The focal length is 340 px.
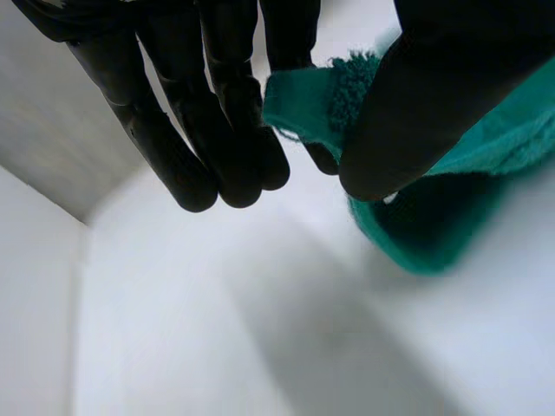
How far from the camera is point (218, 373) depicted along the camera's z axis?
0.293 m

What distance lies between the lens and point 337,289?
27.8 centimetres

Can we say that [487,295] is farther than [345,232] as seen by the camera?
No

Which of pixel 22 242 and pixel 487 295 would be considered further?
pixel 22 242

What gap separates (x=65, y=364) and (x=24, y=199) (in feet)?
1.120

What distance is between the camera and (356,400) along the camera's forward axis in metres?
0.220

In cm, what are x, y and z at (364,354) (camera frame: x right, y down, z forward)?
(6.0, 10.0, 23.5)

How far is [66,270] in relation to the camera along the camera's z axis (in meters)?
0.559

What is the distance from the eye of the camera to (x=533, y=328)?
19.1 centimetres

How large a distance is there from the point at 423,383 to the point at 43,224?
645mm

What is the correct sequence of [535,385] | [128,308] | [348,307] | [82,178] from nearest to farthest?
[535,385]
[348,307]
[128,308]
[82,178]

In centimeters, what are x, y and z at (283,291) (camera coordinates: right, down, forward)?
(0.4, 7.3, 30.8)

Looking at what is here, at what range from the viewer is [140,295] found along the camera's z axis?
16.99 inches

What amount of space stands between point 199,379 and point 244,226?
0.544ft

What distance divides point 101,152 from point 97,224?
146 millimetres

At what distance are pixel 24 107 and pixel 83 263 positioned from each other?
0.948 feet

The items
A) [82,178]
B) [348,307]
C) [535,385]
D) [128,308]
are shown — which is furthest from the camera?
[82,178]

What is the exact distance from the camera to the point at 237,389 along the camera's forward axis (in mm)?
274

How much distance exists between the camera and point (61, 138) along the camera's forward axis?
637 mm

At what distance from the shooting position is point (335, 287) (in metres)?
0.281

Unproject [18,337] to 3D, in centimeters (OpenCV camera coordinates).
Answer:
(-30.7, 15.0, 39.9)

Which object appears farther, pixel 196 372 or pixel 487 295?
pixel 196 372

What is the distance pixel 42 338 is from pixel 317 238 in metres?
0.374
